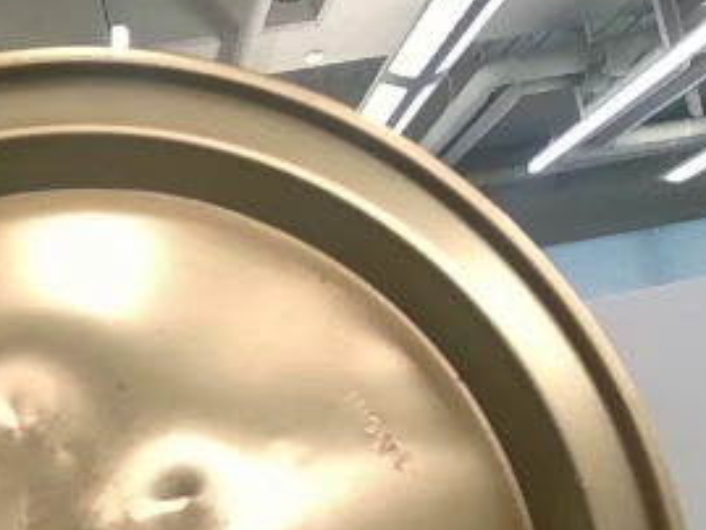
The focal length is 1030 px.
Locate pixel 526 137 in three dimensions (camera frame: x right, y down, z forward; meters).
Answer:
(0.818, -0.604, 5.173)

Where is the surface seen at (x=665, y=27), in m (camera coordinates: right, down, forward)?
(1.102, -0.841, 3.926)

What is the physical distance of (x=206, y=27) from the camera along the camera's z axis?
3.34 m

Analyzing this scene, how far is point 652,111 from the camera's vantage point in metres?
4.71

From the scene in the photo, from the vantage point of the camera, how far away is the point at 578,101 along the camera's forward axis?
4929 mm

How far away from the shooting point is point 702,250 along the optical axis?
516.1cm

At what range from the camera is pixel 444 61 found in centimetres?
323.6

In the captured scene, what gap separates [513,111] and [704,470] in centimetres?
456.1

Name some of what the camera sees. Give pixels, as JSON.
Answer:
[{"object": "lid", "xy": [53, 499]}]

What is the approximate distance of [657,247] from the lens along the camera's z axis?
202.18 inches

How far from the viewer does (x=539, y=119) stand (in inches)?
201.41

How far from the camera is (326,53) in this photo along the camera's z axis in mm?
3808
